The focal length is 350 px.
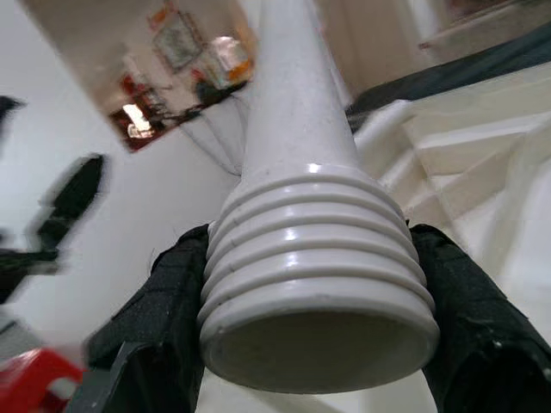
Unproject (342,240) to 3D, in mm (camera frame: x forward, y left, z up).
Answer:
(62, -12, -7)

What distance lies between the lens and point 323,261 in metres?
0.059

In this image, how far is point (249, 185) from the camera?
0.076 m

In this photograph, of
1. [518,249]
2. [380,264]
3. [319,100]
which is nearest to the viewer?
[380,264]

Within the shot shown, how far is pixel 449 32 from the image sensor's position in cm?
96.9

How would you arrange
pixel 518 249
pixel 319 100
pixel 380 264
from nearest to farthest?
pixel 380 264, pixel 319 100, pixel 518 249

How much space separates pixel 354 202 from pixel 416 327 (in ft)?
0.084

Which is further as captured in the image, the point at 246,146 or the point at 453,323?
the point at 246,146

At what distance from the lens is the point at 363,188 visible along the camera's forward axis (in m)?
0.075

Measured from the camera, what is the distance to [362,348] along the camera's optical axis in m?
0.076

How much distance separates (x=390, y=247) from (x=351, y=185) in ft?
0.053

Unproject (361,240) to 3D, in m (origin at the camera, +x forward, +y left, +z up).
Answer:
(0.063, -0.015, -0.007)

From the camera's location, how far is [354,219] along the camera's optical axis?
6.6 cm

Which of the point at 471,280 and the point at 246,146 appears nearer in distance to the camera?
the point at 471,280

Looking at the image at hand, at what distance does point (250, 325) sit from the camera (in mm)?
73

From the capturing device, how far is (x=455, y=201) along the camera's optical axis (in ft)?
0.888

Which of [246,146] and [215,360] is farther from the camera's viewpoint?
[246,146]

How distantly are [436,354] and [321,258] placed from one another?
0.032 meters

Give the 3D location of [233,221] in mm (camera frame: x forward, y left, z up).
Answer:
(73, 9, -4)

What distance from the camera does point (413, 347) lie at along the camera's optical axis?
0.230 feet

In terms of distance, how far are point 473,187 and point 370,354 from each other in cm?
24.3
